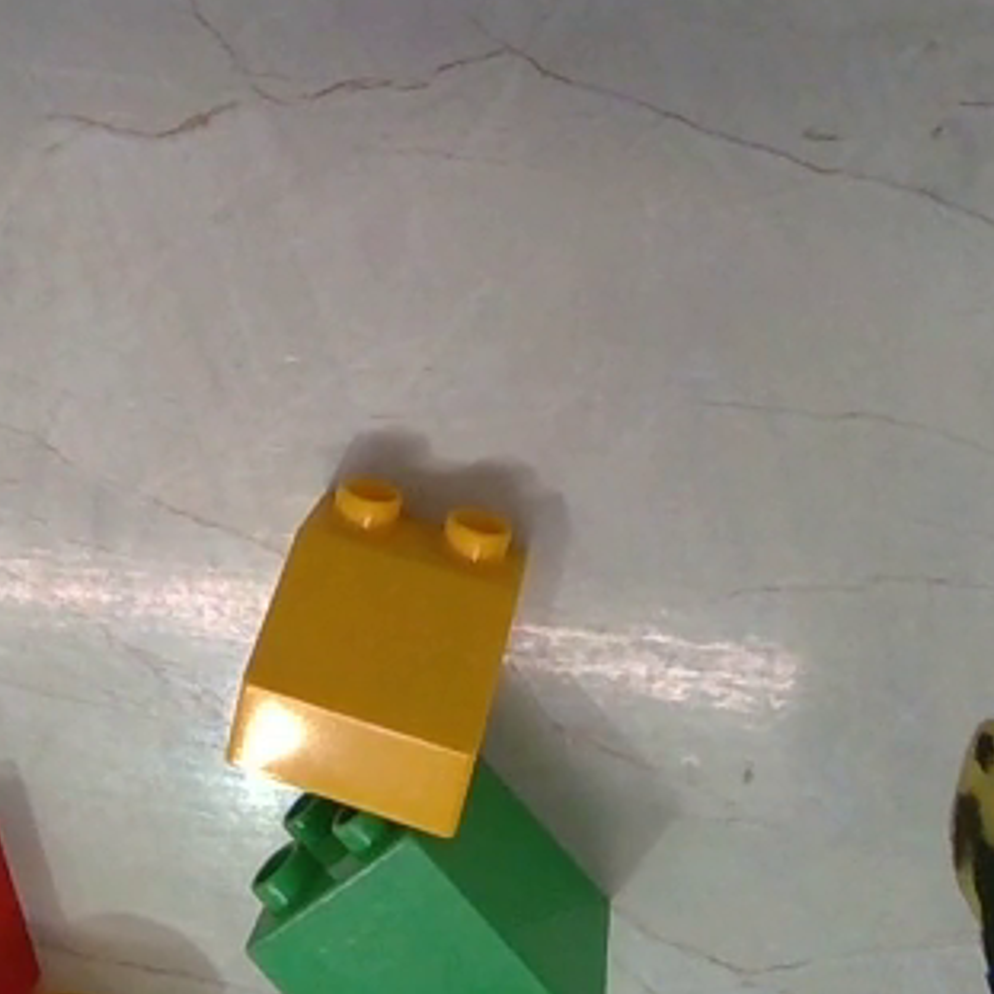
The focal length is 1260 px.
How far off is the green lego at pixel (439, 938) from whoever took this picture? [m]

about 0.163 m

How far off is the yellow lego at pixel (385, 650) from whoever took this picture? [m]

about 0.166 m

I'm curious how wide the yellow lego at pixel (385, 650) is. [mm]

about 32 mm

